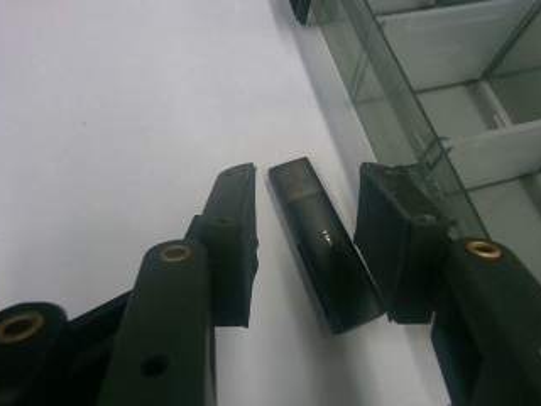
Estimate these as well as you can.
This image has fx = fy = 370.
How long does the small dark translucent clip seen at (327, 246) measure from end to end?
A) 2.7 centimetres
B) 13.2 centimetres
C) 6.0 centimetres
C) 6.0 centimetres
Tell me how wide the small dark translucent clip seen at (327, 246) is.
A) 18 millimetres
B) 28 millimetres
A) 18 millimetres
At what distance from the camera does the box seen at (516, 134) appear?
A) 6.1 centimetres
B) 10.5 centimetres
B) 10.5 centimetres
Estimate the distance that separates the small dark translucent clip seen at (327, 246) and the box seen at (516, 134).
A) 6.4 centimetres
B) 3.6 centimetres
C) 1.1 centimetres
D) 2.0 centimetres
A) 6.4 centimetres
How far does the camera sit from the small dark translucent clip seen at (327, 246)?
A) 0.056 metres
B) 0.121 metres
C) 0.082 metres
B) 0.121 metres
